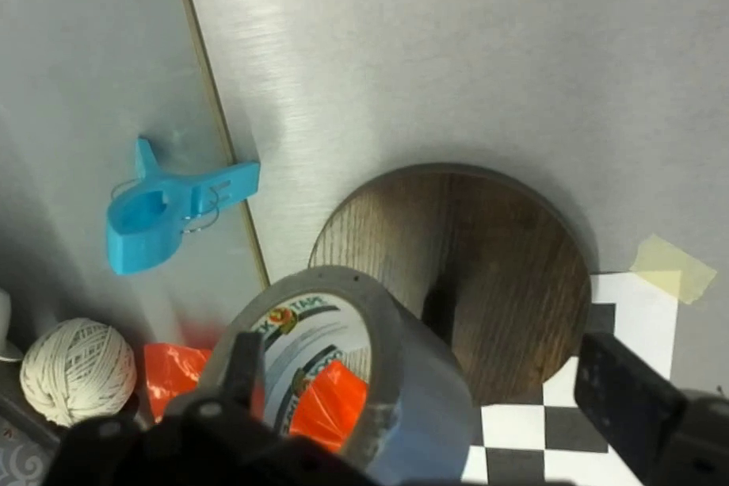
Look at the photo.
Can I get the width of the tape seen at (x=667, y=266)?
2.3 cm
